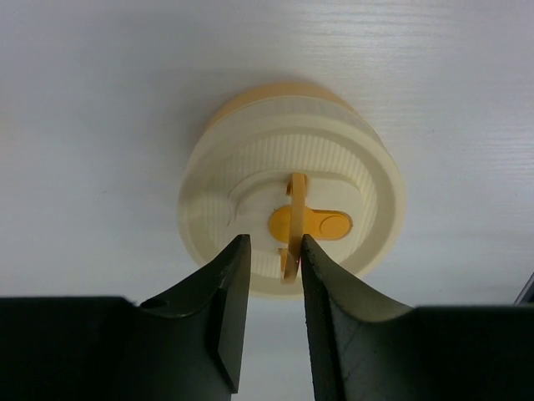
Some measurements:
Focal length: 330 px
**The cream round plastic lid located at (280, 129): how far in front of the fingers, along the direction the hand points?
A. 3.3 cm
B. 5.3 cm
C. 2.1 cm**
A.

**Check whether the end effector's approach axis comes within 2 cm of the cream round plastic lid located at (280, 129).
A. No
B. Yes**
A.

